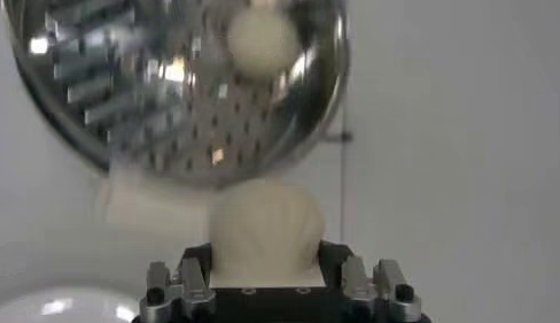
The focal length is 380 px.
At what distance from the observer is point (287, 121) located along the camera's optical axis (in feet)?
1.30

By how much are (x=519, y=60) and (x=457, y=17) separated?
180 millimetres

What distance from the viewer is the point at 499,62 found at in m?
0.81

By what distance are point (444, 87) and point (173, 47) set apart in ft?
1.83

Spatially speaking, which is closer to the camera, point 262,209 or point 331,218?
point 262,209

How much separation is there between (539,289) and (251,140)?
0.71m

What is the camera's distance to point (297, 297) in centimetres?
15.9

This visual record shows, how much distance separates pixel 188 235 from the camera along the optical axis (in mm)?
304

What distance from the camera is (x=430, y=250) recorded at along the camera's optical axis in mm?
664

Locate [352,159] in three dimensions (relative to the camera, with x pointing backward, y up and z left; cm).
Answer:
(-62.2, 0.3, -11.6)

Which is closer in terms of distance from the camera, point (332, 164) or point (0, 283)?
point (0, 283)

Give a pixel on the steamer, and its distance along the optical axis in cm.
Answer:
(110, 75), 33.2 cm

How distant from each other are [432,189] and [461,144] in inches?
4.70

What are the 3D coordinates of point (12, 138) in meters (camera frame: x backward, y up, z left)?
(-0.411, 0.027, 0.310)

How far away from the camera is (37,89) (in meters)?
0.29

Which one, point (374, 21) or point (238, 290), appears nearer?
point (238, 290)

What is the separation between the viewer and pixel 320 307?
0.15 meters

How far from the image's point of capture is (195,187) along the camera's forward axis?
30.6 centimetres
